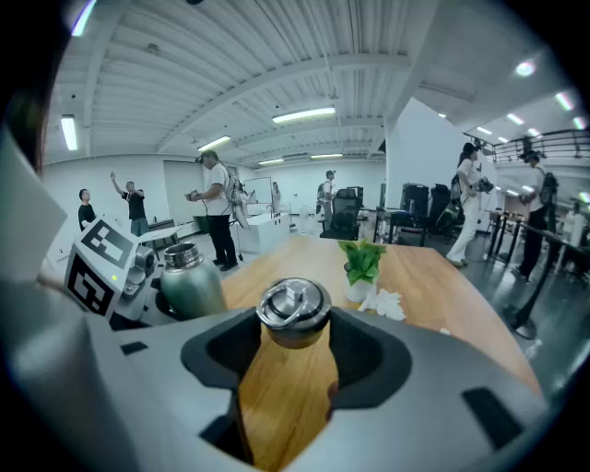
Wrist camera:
Prompt: Find the true width of the lid located at (289,300).
A. 45 mm
B. 31 mm
Response: B

Prompt: Sanity check: how long is the lid located at (289,300) really?
A. 103 mm
B. 53 mm
C. 28 mm
Response: B

Prompt: What's the distance to the lid located at (289,300) from the camera position?
A. 67 mm
B. 47 mm
C. 96 mm
Response: C

